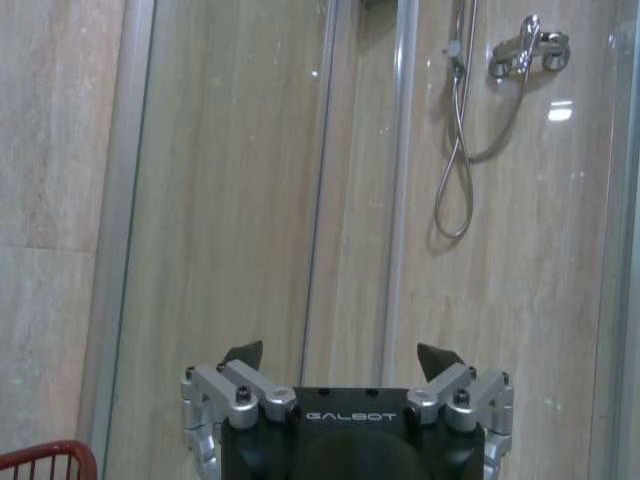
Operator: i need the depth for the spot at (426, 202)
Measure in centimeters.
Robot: 111.0 centimeters
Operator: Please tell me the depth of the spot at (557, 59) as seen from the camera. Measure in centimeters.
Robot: 96.7 centimeters
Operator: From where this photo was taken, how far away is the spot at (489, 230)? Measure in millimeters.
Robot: 1013 millimeters
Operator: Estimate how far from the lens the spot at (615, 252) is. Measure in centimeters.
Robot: 86.7 centimeters
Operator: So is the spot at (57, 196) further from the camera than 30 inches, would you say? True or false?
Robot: False
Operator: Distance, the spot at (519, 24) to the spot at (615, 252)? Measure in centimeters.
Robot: 57.9 centimeters
